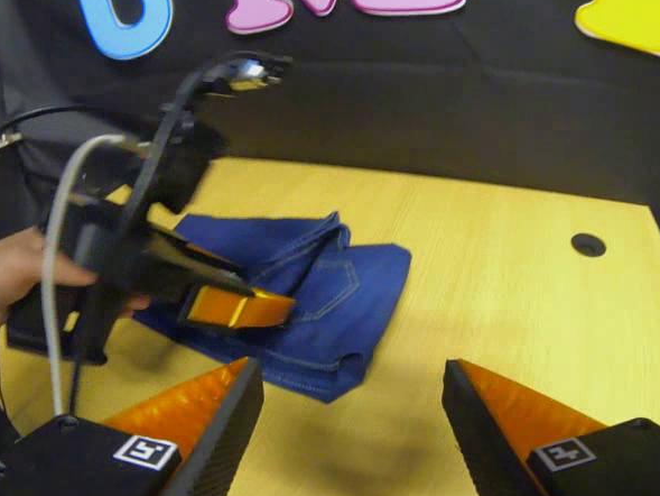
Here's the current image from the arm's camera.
Q1. Is the point at (x=84, y=69) set back farther from the camera than the point at (x=622, y=186)? Return a boolean.
A1. True

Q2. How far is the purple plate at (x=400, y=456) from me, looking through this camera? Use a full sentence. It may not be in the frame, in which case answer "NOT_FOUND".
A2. NOT_FOUND

Q3. The point at (x=586, y=54) and the point at (x=442, y=223): distance? Use a full sentence.
A3. A straight line from the point at (x=586, y=54) to the point at (x=442, y=223) would be 0.347 m long.

Q4. Point to the pale wooden table, then give the depth in m. It may not be in the frame, in which case answer "NOT_FOUND".
A4. (x=573, y=334), 0.324 m

